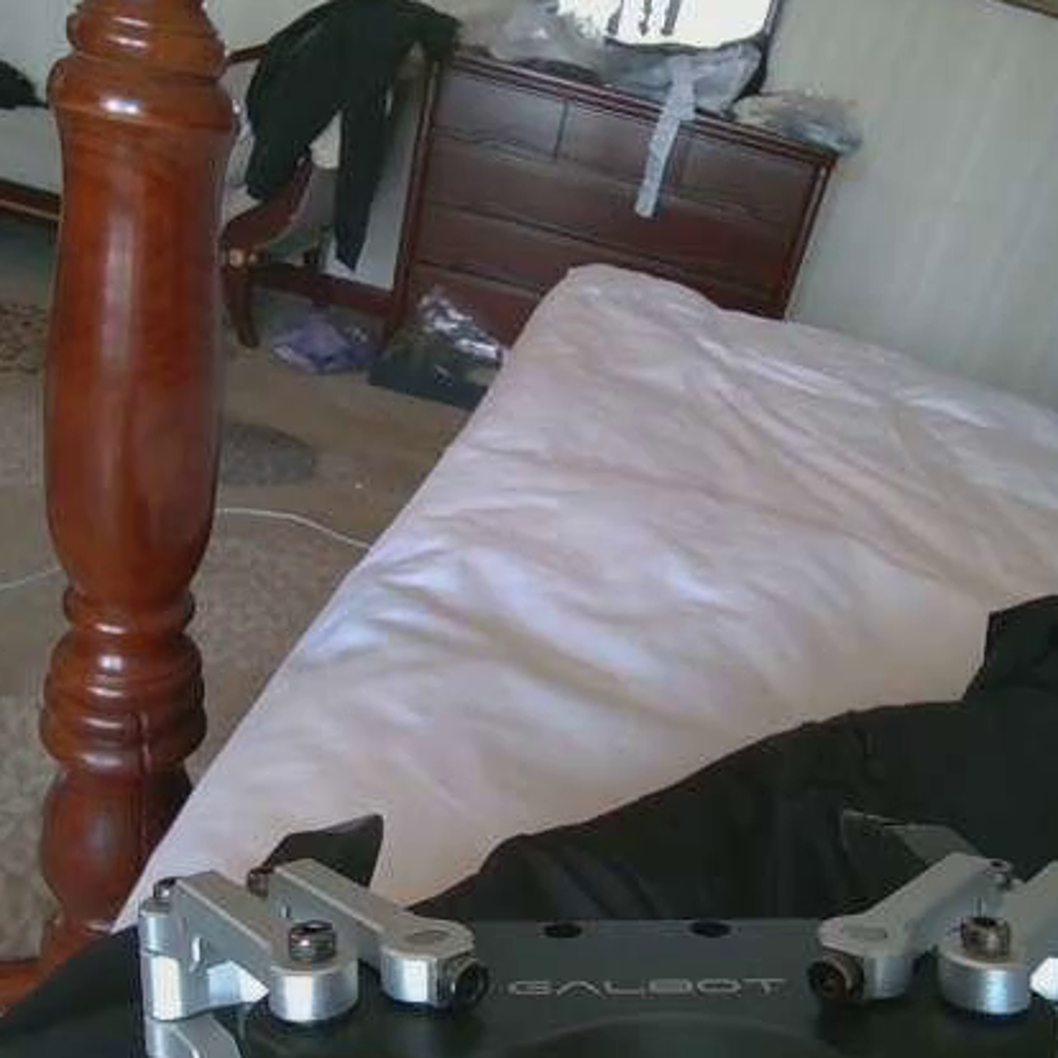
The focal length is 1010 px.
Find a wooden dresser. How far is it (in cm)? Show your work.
Pixel: (532, 157)
Edges: (411, 179), (794, 280)
Size in the image = √((794 − 411)² + (280 − 179)²) = 396 px
Actual size ≈ 115.8 cm
Distance = focal length × actual size ÷ size in the image = 1010 × 115.8 ÷ 396 = 295.3 cm
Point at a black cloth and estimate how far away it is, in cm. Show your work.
Pixel: (333, 65)
Edges: (255, 77), (390, 137)
Size in the image = √((390 − 255)² + (137 − 77)²) = 148 px
Actual size ≈ 39.5 cm
Distance = focal length × actual size ÷ size in the image = 1010 × 39.5 ÷ 148 = 269.6 cm
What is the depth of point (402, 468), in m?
2.369
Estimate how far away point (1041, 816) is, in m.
0.400
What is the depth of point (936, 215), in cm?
328.4
